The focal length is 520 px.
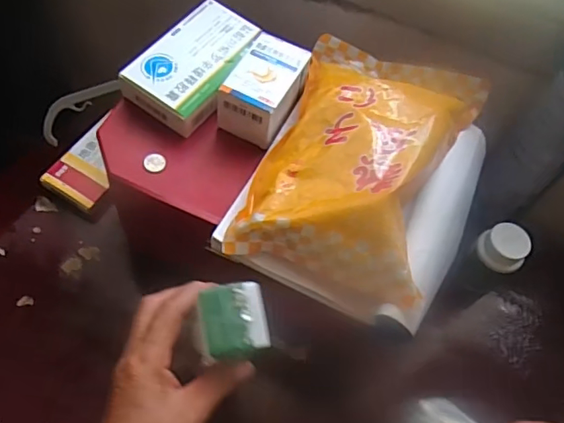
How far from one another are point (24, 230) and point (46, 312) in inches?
3.78

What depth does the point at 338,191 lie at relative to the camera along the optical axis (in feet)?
1.29

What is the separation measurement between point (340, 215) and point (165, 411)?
0.18 metres

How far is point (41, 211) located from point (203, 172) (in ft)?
0.72

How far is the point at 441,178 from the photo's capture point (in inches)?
17.43

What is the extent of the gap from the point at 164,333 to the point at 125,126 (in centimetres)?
20.0

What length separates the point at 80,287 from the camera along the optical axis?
1.739ft

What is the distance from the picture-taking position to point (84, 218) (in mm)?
561

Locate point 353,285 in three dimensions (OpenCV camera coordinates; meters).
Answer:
(0.052, 0.054, 0.384)

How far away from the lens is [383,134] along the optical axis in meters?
0.42

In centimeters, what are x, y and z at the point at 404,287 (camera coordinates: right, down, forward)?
(8.6, 5.4, 37.2)

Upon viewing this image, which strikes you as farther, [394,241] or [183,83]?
[183,83]

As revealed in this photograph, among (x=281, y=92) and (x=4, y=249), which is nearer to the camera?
(x=281, y=92)

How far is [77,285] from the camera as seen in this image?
52.9 centimetres

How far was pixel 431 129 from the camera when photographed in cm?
43.0

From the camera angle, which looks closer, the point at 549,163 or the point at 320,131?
the point at 320,131

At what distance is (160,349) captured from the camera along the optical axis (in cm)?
35.0

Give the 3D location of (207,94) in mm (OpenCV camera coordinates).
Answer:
(-66, -104, 460)

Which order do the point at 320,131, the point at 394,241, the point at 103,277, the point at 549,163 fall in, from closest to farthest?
the point at 394,241 → the point at 320,131 → the point at 549,163 → the point at 103,277

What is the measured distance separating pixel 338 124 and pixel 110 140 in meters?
0.20

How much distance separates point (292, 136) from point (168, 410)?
0.778ft

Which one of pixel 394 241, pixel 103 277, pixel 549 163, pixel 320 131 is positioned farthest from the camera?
pixel 103 277

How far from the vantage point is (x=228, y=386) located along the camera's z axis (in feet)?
1.21
